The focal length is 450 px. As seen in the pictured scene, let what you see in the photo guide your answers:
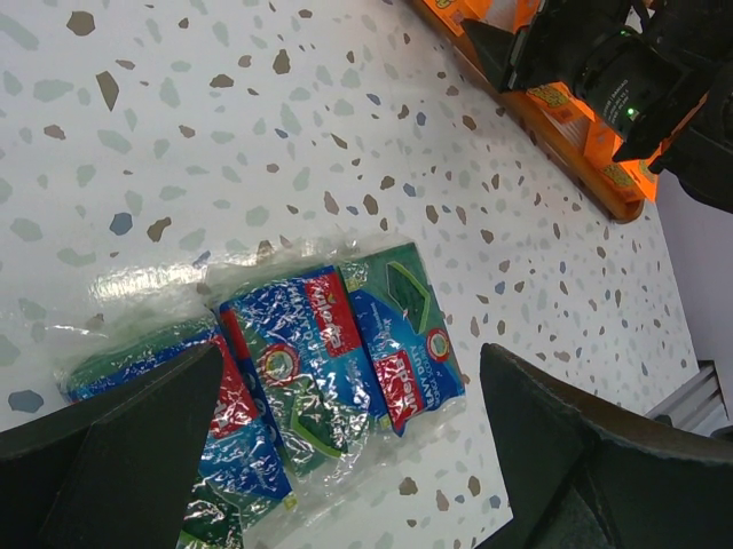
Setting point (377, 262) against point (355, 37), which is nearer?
point (377, 262)

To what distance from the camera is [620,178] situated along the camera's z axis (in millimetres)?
559

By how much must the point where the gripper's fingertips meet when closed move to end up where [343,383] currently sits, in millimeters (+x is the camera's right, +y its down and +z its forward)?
(-11, 42, 134)

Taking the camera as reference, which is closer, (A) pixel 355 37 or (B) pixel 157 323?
(B) pixel 157 323

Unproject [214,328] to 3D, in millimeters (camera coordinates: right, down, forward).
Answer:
(-88, 28, 246)

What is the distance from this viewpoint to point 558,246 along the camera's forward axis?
21.48 inches

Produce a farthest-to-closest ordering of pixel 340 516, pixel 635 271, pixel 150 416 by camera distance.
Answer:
pixel 635 271
pixel 340 516
pixel 150 416

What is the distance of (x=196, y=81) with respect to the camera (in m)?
0.325

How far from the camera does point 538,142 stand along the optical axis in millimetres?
557

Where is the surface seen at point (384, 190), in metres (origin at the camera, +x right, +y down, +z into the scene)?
(0.009, -0.080, 0.407)

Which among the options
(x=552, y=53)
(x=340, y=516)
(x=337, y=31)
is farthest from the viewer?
(x=337, y=31)

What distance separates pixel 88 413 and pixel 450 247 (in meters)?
0.383

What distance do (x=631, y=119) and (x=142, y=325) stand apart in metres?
0.364

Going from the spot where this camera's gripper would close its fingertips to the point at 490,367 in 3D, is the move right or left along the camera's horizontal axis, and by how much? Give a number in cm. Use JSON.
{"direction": "right", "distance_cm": 4.4}

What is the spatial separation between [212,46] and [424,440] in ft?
1.190

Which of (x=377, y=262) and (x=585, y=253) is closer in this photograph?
(x=377, y=262)

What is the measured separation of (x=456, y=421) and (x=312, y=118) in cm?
29.9

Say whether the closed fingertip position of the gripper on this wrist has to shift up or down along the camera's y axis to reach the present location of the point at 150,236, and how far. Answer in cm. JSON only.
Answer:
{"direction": "up", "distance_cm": 5.2}

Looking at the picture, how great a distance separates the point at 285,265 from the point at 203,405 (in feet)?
0.715

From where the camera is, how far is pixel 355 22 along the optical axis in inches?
16.55

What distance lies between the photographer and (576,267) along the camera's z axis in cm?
56.0

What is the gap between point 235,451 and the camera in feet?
0.787

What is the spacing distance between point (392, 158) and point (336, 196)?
0.077m

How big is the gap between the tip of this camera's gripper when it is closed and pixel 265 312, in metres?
0.128

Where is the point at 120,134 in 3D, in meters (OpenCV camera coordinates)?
(-0.166, -0.095, 0.291)

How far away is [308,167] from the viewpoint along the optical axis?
0.366 m

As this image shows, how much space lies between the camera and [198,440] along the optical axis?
12.6cm
